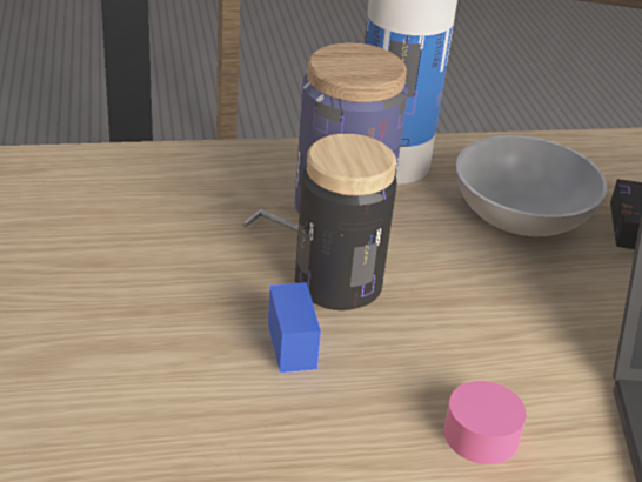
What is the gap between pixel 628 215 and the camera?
86.9 cm

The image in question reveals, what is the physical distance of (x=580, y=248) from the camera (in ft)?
2.860

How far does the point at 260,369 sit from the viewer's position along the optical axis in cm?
72.1

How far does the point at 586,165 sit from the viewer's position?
0.908 metres

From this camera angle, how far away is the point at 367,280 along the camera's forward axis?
30.01 inches

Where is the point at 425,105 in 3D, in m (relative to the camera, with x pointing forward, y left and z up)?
(0.891, -0.093, 0.121)

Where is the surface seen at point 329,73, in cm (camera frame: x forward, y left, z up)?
(79.1, -0.7, 13.3)

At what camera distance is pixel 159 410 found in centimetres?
68.2

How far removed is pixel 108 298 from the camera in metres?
0.773

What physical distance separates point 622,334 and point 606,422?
0.064 m

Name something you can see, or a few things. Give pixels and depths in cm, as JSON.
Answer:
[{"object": "jar", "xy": [345, 220], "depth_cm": 72.2}, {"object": "cylinder", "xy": [485, 422], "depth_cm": 65.8}, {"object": "block", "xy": [293, 327], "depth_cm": 70.4}, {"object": "bowl", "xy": [529, 185], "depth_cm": 93.4}]

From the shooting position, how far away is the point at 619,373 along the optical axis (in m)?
0.722
